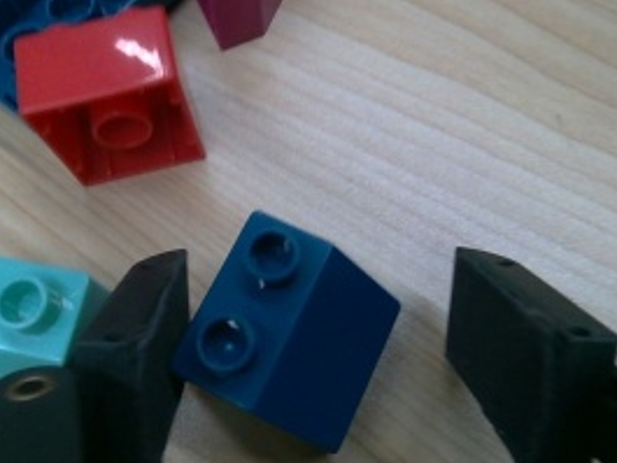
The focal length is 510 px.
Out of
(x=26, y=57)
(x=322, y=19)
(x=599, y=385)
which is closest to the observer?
(x=599, y=385)

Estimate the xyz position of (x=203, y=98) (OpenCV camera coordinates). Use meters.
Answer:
(-0.028, -0.035, 0.132)

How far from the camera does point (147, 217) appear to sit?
0.120 m

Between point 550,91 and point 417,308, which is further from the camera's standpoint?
point 550,91

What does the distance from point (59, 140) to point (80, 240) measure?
0.025m

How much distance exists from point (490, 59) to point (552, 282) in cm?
6.1

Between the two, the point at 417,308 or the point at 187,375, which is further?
the point at 417,308

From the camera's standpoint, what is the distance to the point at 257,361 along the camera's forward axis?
0.283ft

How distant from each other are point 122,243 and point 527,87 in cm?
10.9

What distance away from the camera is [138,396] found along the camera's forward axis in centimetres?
6.2

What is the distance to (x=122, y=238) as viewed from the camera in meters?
0.118

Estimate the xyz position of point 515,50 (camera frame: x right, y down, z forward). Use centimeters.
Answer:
(5.4, -4.8, 13.9)

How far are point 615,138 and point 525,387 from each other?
87mm

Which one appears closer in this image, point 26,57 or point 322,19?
point 26,57

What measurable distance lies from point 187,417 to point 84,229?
5.1 centimetres

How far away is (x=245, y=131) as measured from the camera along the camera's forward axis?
0.129m

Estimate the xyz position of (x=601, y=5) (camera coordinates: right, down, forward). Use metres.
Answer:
(0.079, -0.061, 0.144)

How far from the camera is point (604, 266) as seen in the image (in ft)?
0.386

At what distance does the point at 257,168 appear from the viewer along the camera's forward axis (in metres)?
0.125

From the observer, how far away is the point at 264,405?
0.277 feet

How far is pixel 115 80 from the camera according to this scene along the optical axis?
0.097 meters

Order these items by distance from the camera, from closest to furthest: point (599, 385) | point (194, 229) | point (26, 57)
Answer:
point (599, 385)
point (26, 57)
point (194, 229)

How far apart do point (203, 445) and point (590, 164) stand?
11.1 centimetres
